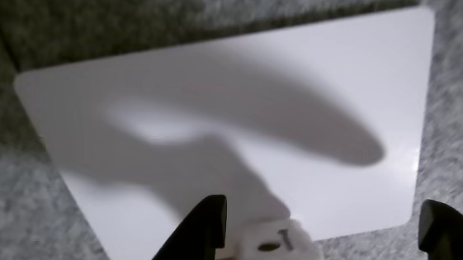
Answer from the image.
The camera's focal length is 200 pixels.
**Estimate the physical length of the card from the picture.**
Approximately 0.185 m

**Find the distance between the card and the camera.**
Approximately 0.096 m

